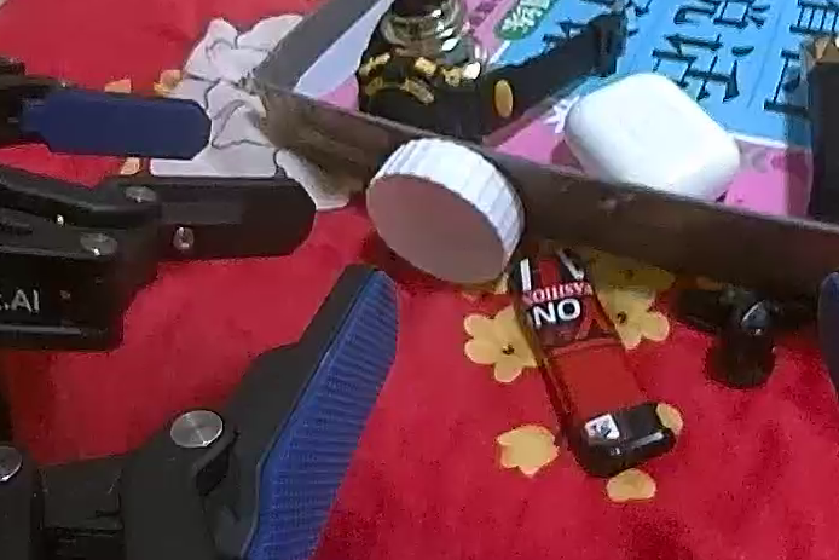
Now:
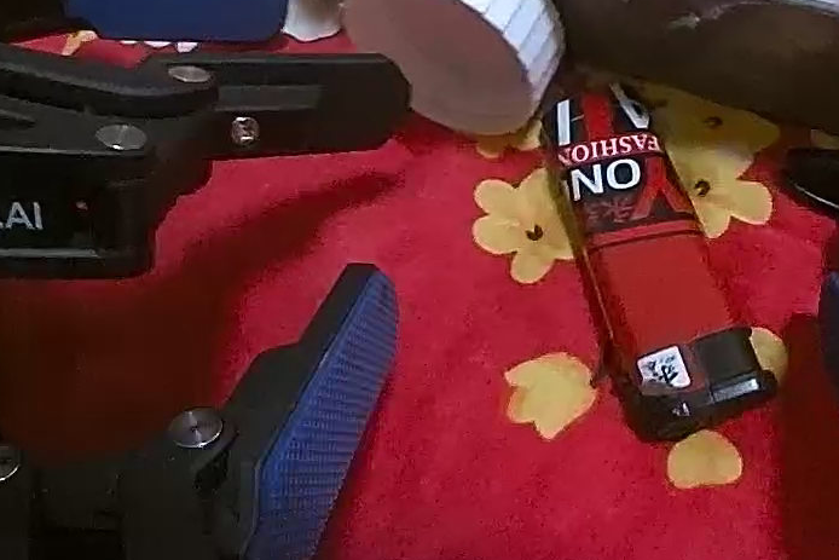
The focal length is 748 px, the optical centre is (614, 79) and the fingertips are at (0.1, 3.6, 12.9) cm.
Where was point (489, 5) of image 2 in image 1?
[478, 198]
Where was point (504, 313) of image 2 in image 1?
[491, 402]
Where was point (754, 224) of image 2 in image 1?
[657, 340]
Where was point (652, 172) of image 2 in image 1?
[587, 307]
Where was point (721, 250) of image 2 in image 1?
[635, 357]
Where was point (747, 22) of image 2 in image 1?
[649, 206]
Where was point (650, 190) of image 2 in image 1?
[587, 319]
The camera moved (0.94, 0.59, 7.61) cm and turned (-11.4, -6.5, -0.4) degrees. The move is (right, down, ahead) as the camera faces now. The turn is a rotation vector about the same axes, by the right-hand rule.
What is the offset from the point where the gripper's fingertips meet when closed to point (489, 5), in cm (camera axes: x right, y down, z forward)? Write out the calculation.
In image 1: (478, 198)
Lens distortion: small
Without the rotation = (478, 198) rotated by (11.4, 6.5, 0.4) degrees = (565, 47)
Shift in x = 565 - 489 = 76 px
Pixels from centre = 565 - 614 = -49 px
Depth = (focal length × move right - pixels from centre × move ahead) / shift = (748 × 0.94 - (-49) × 7.61) / 76 = (703.12 - (-372.89)) / 76 = 1076.01 / 76 = 14.2 cm
Right of the camera = (x - centre x) × depth / focal length = (489 - 614) × 14.2 / 748 = -2.4 cm
Down from the camera = (y - centre y) × depth / focal length = (5 - 79) × 14.2 / 748 = -1.4 cm
Offset = (right, down, depth) - fingertips = (-2.4, -1.4, 14.2) - (0.1, 3.6, 12.9) = (-2.5, -5.0, 1.3) cm
Would closing now pinch that exact spot? no
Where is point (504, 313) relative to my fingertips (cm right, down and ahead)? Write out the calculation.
In image 1: (491, 402)
Lens distortion: too large to triangulate
Estimated depth ≈ 13.9 cm
Right of the camera ≈ -2.1 cm
Down from the camera ≈ 4.5 cm
Offset = (right, down, depth) - fingertips = (-2.1, 4.5, 13.9) - (0.1, 3.6, 12.9) = (-2.2, 0.9, 1.0) cm
Would closing now pinch that exact spot? maybe
